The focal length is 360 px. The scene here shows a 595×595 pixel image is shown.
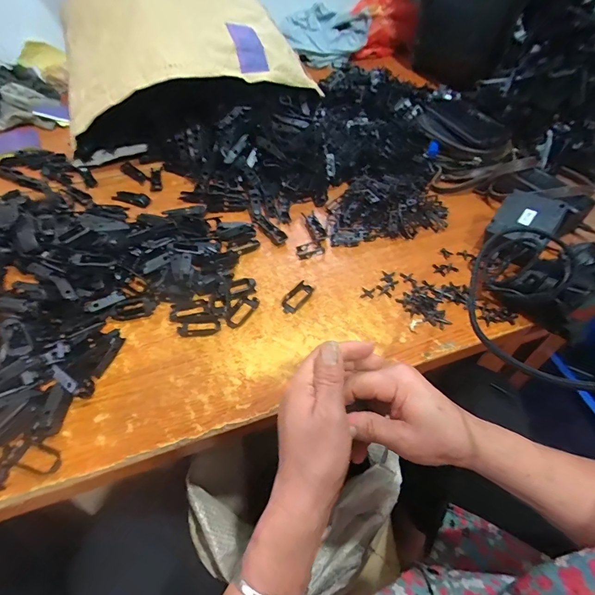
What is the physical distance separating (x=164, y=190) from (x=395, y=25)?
923 millimetres

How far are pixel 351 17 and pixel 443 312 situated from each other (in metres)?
1.085

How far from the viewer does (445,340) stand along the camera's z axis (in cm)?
42.7

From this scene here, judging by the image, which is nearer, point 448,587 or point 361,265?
point 448,587

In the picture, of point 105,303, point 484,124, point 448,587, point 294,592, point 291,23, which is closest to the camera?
point 294,592

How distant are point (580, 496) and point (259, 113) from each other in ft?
2.173

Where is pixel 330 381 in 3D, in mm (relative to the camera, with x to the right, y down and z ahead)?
(26, 65, 283)

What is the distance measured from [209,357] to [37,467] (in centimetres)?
18.0

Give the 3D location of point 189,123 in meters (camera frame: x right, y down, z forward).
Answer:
(-0.186, -0.302, 0.632)

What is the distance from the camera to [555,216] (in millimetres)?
481

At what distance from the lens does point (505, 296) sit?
1.461ft

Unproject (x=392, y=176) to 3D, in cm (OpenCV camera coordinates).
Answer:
(15.7, -20.0, 60.5)

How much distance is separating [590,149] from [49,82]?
1185 millimetres

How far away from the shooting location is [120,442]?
0.348 m

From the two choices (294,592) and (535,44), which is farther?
(535,44)

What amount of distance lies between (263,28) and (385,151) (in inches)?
12.75

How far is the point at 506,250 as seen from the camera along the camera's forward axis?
0.487 meters

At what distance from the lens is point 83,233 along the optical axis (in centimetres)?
45.2

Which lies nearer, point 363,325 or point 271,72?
point 363,325

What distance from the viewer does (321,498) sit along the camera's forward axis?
0.829ft

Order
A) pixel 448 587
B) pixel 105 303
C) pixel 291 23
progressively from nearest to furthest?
pixel 448 587 → pixel 105 303 → pixel 291 23

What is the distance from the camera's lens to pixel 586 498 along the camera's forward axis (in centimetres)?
28.5

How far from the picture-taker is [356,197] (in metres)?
0.575
